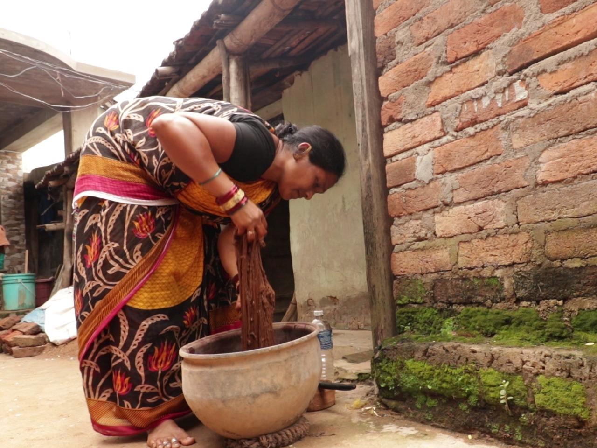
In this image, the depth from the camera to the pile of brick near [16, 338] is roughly 4.08 meters.
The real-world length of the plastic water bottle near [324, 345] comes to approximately 0.25 meters.
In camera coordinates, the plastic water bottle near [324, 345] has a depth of 2.08 meters.
